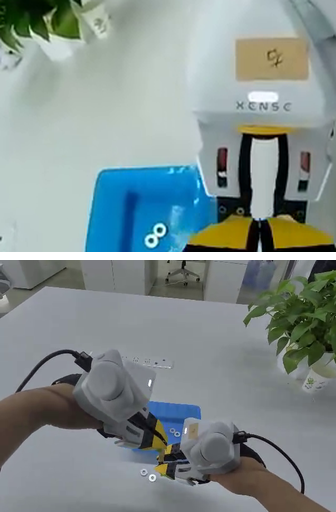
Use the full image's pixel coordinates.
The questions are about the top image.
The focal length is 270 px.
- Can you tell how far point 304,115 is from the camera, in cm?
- Approximately 8.3 centimetres.
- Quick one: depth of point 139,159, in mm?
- I'd say 349 millimetres.
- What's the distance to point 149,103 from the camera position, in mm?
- Around 403 millimetres.
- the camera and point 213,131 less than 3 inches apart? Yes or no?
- no
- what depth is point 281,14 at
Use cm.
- Depth: 8.3 centimetres.
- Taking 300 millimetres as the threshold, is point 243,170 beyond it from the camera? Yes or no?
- no
